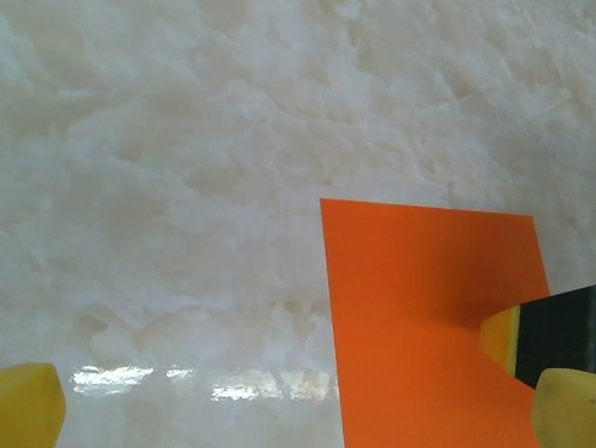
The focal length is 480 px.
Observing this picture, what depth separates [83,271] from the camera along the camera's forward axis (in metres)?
0.202

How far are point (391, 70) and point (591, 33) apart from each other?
0.307 m

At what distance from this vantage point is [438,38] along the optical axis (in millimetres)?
363

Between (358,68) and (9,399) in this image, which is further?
(358,68)

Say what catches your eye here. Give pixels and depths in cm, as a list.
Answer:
- glossy marbled table (159, 140): 23.3 cm
- orange sheet (424, 335): 28.0 cm

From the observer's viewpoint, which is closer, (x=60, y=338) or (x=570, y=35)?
(x=60, y=338)

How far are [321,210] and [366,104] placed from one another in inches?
3.37

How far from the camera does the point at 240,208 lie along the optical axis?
24.4 cm

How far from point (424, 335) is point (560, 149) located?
0.232m

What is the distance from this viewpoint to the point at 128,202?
0.218 meters

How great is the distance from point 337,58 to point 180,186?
0.142 meters

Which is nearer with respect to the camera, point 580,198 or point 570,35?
point 580,198

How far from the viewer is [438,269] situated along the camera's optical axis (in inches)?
11.78

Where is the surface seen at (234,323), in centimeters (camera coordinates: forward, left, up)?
(22.8, 3.0, -4.7)

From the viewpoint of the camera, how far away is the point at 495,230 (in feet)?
1.101

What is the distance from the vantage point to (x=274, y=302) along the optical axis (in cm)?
24.0

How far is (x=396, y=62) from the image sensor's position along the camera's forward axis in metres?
0.332

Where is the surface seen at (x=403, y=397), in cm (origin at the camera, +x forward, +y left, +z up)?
(26.2, -5.8, -9.6)
